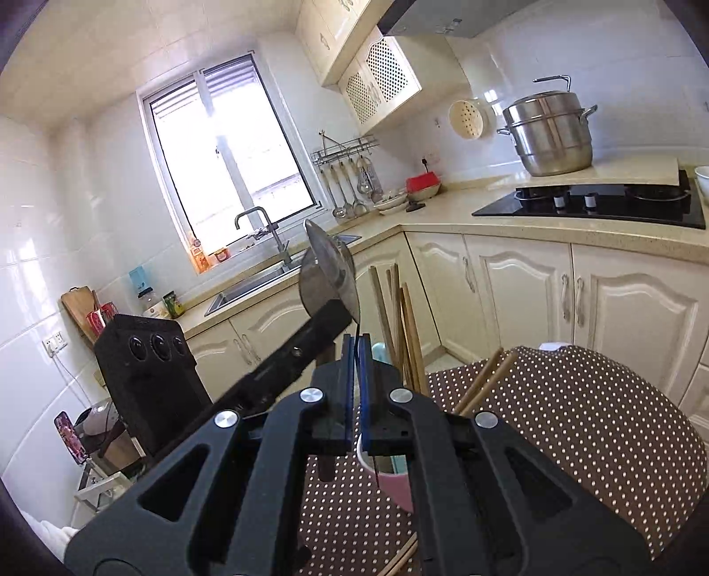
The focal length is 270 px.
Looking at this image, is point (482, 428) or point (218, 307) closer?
point (482, 428)

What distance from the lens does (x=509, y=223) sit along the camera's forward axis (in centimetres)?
70.1

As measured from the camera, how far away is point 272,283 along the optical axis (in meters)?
1.144

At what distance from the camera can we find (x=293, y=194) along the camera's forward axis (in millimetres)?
1737

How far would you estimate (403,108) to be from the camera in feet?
4.122

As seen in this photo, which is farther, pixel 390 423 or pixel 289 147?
pixel 289 147

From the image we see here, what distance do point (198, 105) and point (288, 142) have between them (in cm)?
72.4

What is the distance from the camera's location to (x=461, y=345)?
1315mm

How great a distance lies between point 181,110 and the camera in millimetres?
1283

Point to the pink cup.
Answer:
(401, 488)

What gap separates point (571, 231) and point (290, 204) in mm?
1625

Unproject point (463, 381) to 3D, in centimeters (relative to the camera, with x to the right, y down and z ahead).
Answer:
(18.0, 18.3, 41.6)

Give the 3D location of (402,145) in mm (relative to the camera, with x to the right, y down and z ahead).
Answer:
(327, -960, 1828)

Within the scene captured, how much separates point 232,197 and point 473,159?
1497mm

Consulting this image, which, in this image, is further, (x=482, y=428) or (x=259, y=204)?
(x=259, y=204)

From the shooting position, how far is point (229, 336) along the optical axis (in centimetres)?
107.5

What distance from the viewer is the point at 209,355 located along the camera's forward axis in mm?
1053

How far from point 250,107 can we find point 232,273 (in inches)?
44.47
